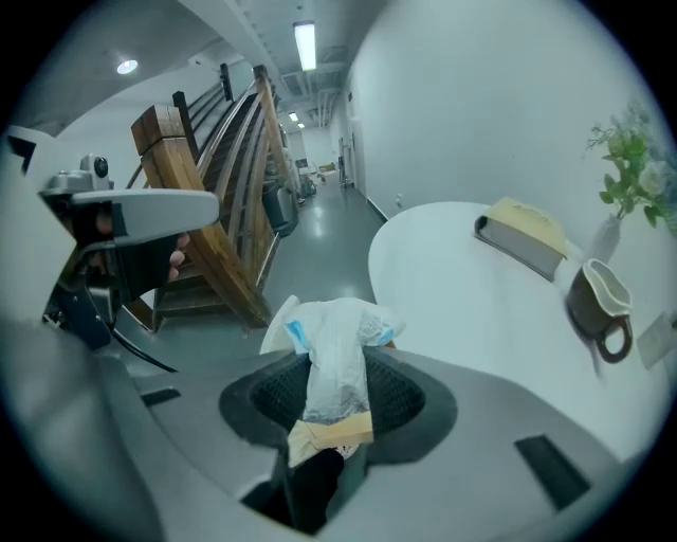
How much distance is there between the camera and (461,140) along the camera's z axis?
1.604 feet

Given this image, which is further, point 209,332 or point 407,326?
point 209,332

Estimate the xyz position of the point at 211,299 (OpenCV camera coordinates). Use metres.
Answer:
(-0.985, 0.237, 1.036)

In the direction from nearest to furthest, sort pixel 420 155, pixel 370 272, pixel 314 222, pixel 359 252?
pixel 370 272
pixel 420 155
pixel 359 252
pixel 314 222

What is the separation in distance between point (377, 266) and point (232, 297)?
2.943ft

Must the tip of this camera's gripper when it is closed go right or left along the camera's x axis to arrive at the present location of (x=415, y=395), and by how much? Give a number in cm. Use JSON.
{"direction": "right", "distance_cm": 4.0}

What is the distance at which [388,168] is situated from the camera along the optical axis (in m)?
1.376

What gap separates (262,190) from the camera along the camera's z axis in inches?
61.41

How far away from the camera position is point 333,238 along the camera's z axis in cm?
177.1

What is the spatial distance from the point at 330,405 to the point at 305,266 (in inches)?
55.94

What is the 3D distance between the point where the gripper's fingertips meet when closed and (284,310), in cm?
17.0

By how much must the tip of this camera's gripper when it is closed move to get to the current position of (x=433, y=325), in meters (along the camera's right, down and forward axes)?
(0.101, 0.004, 0.033)

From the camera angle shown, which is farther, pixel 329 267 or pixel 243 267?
pixel 329 267

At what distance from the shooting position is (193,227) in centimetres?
8.0

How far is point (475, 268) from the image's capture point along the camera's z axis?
18.2cm

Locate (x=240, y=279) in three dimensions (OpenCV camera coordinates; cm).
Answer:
(-53.4, 6.3, 79.4)

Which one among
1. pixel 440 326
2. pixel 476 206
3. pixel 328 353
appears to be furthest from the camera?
pixel 476 206

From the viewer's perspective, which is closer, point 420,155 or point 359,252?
point 420,155

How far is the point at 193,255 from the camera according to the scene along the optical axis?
1.950 feet

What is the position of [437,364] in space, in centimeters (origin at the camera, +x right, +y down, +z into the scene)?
(5.2, 5.0, 6.8)

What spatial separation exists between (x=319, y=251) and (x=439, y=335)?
60.39 inches

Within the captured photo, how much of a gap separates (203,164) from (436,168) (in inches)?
48.81

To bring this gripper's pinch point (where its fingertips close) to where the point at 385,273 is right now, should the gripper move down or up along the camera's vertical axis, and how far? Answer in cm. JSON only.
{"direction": "up", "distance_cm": 4.6}

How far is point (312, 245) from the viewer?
173.5 cm

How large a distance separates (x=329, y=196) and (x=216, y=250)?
279.7cm

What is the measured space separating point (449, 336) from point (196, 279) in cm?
163.3

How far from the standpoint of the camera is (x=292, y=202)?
6.724 feet
